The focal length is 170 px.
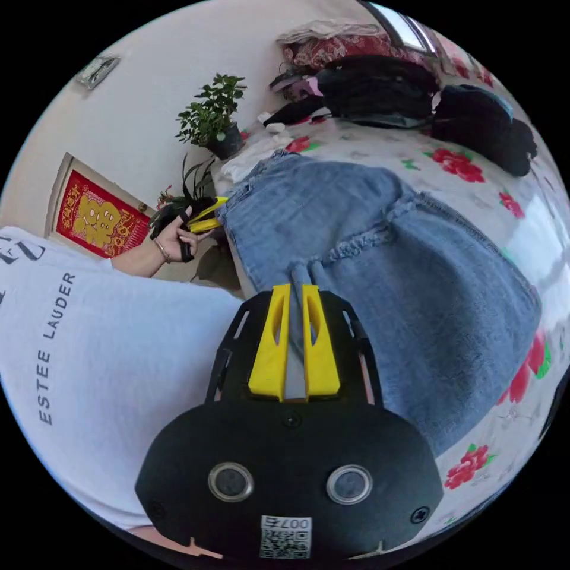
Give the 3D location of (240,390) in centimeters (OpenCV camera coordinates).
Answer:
(-1.8, 4.0, 5.9)

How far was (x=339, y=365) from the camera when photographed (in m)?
0.07

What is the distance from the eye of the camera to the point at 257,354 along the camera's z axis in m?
0.07

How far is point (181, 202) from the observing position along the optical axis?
930 mm

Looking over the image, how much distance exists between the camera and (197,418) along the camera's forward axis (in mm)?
43

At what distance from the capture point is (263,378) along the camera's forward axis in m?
0.06

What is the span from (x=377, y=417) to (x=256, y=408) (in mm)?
41

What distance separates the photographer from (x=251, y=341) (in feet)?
0.26

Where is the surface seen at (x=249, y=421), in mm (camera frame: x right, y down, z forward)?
(-11, 43, 43)

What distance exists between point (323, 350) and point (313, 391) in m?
0.02

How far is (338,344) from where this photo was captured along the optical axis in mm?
75

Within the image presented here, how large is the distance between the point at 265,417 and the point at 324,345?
0.04m

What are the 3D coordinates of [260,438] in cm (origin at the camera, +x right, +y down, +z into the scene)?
(-0.8, 4.6, 3.9)

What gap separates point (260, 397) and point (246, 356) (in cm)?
2.0

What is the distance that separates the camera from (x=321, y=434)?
39 mm

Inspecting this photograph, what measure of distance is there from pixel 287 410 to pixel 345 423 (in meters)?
0.02

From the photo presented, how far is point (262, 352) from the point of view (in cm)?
7.4
